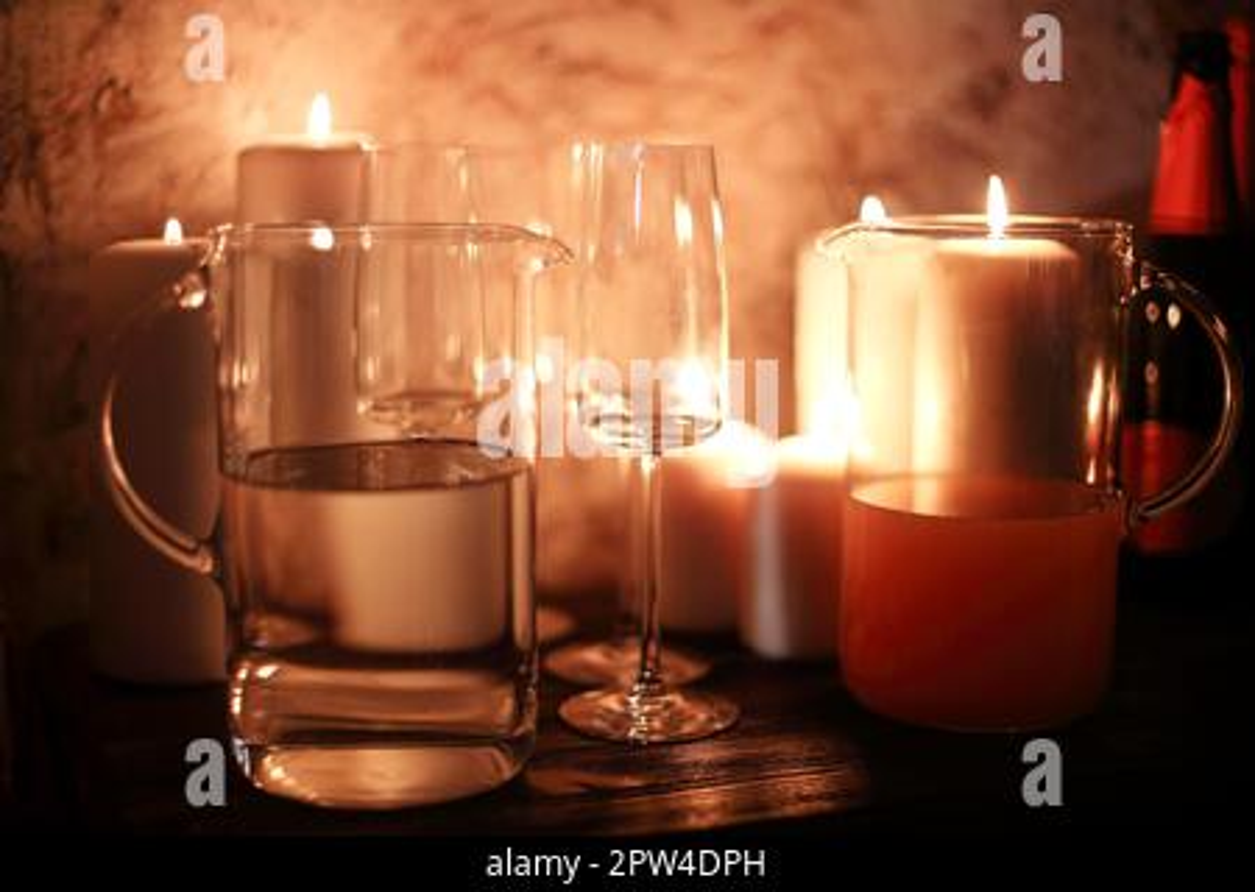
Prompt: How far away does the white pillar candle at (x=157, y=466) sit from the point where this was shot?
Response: The depth is 88.3 centimeters.

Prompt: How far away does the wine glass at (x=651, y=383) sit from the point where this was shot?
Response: The depth is 86.0 centimeters.

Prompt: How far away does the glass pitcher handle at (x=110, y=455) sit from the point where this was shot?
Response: The depth is 80.8 centimeters.

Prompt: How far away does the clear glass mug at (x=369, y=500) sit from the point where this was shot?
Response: The depth is 78.1 centimeters.

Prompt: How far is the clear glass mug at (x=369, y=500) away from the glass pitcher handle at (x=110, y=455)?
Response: Roughly 10.1 centimeters in a straight line.

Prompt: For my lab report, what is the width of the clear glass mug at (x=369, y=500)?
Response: About 14.4 centimeters.

